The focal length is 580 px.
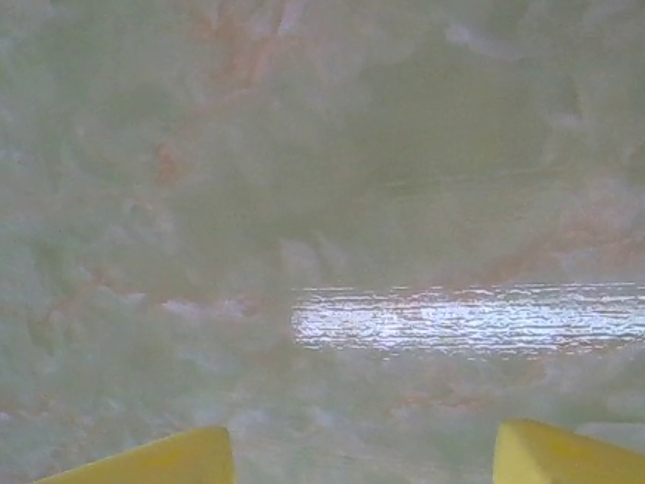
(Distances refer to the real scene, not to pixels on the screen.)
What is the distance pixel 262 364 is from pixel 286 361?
11mm

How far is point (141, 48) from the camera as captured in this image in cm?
18.3

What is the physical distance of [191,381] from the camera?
240mm

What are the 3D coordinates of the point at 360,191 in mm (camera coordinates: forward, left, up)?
(175, -12, 15)

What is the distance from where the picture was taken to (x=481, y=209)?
0.163 metres

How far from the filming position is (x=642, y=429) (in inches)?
6.79

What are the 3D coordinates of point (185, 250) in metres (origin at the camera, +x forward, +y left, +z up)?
(0.211, 0.049, -0.003)

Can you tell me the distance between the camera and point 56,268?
24.1 cm

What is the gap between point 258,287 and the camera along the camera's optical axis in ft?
0.675

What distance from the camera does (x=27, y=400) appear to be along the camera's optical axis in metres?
0.290

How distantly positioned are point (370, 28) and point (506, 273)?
8.0cm

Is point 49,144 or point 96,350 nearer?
point 49,144

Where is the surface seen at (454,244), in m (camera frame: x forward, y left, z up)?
(0.171, -0.040, -0.001)

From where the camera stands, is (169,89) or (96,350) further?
(96,350)

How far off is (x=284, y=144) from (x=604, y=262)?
0.325 feet

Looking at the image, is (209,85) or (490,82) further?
(209,85)

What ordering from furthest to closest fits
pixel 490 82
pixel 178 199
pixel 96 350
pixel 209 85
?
1. pixel 96 350
2. pixel 178 199
3. pixel 209 85
4. pixel 490 82

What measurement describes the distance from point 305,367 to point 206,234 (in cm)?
6.0

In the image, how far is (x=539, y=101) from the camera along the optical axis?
5.70 inches

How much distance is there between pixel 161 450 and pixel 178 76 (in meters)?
0.130

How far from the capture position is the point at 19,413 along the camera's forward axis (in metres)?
0.297

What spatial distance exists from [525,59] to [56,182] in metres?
0.173

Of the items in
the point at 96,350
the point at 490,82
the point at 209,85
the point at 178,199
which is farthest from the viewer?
the point at 96,350
